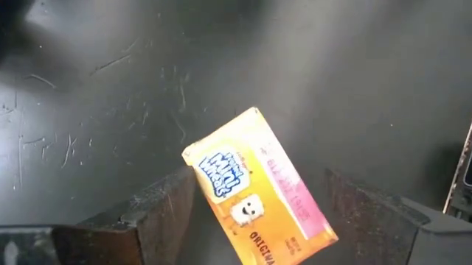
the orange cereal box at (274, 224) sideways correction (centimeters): right 0.6
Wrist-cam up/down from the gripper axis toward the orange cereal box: down
